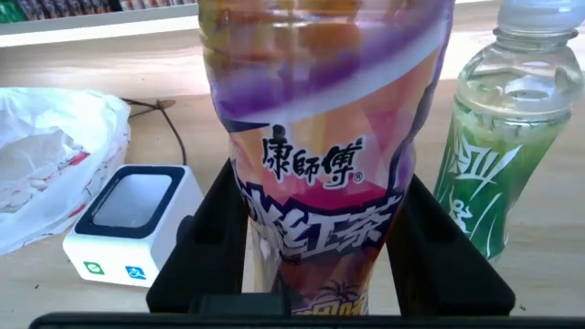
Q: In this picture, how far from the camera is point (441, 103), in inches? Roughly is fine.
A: About 21 inches
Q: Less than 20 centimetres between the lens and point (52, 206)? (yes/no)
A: No
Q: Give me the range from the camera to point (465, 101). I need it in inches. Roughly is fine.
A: About 8 inches
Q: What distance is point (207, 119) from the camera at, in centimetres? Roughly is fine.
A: About 58 centimetres
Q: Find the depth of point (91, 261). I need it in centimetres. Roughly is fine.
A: About 29 centimetres
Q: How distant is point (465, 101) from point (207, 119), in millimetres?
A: About 465 millimetres
